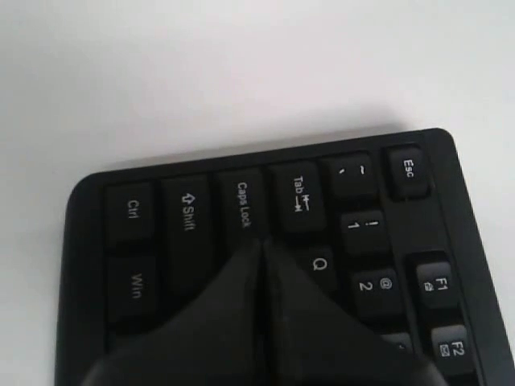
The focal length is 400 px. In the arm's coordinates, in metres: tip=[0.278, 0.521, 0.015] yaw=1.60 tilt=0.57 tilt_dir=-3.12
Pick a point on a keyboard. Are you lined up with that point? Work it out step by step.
Keyboard: at (362, 226)
Spot straight below the gripper: (259, 283)
Gap right in the image ≈ 0.034 m
Gap up in the image ≈ 0.020 m
Image right, in the arm's axes = (cos(yaw), sin(yaw)) = (cos(1.60), sin(1.60)) = (-0.029, 1.000)
Image up, in the arm's axes = (-sin(yaw), cos(yaw)) = (-1.000, -0.029)
Move = gap right × image right + gap up × image up = 0.034 × (-0.029, 1.000) + 0.020 × (-1.000, -0.029) = (-0.021, 0.033) m
New position = tip + move = (0.278, 0.521) + (-0.021, 0.033) = (0.257, 0.554) m
Length of the move = √((-0.021)² + 0.033²) = 0.039 m
Lined up (within 0.02 m)? 0.039 ≥ 0.02, so no
